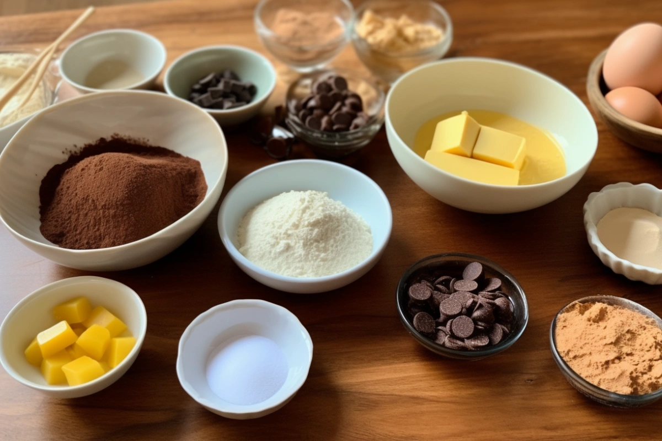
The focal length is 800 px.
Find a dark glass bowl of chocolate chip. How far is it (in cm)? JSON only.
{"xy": [461, 305], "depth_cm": 62.7}
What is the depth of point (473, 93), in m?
0.817
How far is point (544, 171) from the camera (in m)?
0.746
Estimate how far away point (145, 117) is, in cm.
75.7
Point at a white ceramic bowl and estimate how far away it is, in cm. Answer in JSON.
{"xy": [495, 97], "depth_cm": 81.4}
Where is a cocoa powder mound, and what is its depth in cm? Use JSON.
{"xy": [117, 194], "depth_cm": 65.9}
